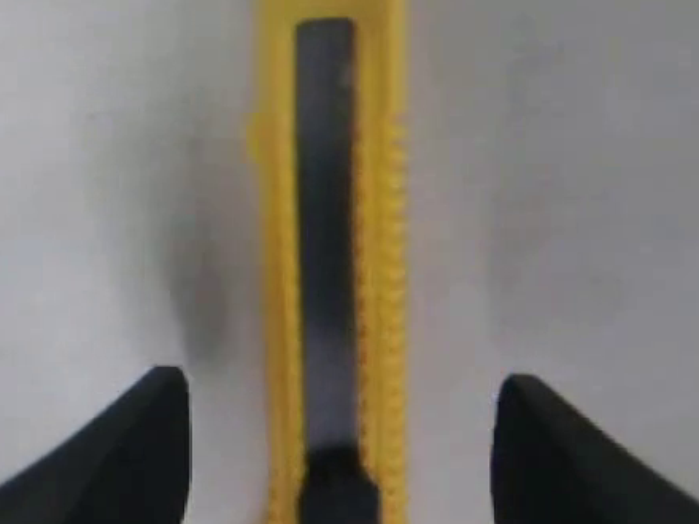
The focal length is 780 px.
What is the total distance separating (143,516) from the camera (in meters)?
0.10

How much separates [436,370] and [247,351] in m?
0.04

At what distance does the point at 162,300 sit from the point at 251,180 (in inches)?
1.03

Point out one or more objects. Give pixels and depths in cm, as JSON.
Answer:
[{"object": "knife", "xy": [331, 202], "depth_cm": 12.6}]

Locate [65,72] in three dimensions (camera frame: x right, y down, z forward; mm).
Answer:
(-44, -30, 120)

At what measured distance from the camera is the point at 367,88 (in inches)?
4.78

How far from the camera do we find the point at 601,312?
14.8cm

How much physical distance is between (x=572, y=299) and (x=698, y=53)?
0.05 metres

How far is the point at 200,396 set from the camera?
142 millimetres

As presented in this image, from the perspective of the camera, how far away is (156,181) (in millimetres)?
128

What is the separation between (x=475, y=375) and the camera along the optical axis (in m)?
0.15

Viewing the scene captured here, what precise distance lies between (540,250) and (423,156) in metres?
0.03

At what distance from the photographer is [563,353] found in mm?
150

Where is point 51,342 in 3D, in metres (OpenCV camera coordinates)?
(-0.051, 0.014, 0.134)

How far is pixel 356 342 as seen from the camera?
0.14 m
